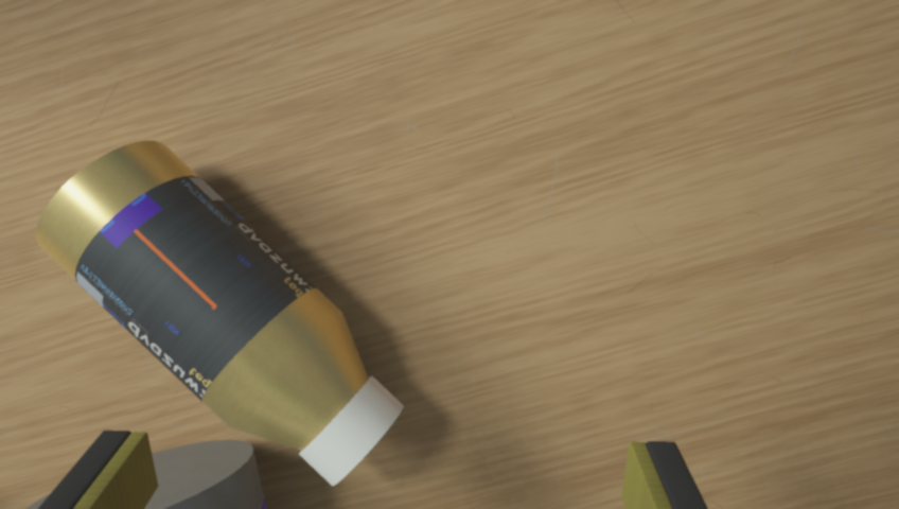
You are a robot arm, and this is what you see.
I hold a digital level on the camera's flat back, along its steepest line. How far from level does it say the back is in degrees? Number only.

5

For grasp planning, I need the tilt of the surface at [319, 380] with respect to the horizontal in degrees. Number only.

40

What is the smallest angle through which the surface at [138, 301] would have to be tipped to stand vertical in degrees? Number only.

74

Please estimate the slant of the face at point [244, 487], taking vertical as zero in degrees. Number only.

5

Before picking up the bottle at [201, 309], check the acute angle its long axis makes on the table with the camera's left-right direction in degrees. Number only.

43

